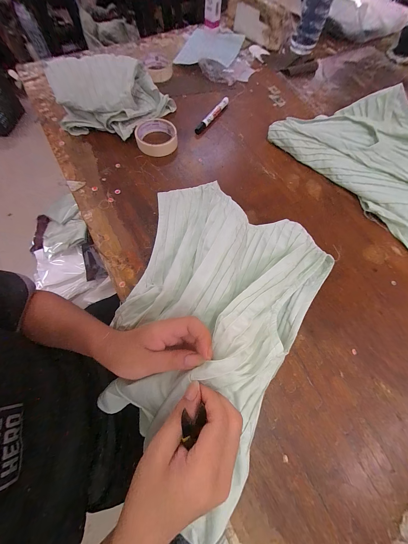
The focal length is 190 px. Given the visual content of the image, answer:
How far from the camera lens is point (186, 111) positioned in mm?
505

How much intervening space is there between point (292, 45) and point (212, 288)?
814mm

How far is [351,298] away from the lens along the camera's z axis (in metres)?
0.323

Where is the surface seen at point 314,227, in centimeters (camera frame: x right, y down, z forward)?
(21.9, -8.8, 38.2)

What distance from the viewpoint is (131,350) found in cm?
20.4

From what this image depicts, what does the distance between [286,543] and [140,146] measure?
0.663 meters

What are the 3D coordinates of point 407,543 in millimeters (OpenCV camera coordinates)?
(236, 314, 222)

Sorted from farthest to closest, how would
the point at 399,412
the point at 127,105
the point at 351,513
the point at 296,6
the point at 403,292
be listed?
the point at 296,6
the point at 127,105
the point at 403,292
the point at 399,412
the point at 351,513

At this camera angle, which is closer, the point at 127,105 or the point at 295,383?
the point at 295,383

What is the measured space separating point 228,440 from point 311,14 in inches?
37.13

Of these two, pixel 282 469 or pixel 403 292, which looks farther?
pixel 403 292

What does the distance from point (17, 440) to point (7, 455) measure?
0.64 inches

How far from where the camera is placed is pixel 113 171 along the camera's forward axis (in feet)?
1.343

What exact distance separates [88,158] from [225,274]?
389mm

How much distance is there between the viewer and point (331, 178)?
1.354 ft

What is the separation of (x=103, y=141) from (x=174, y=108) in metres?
0.198

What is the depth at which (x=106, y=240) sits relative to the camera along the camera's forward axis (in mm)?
345

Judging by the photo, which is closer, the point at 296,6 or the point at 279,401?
the point at 279,401

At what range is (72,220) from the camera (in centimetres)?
106.9

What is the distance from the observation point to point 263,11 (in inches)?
21.39

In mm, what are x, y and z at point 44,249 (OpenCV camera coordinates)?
(-859, -123, 1038)

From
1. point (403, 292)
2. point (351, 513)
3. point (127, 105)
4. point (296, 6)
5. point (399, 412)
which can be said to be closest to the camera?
point (351, 513)

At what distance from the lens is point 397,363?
29.1 centimetres
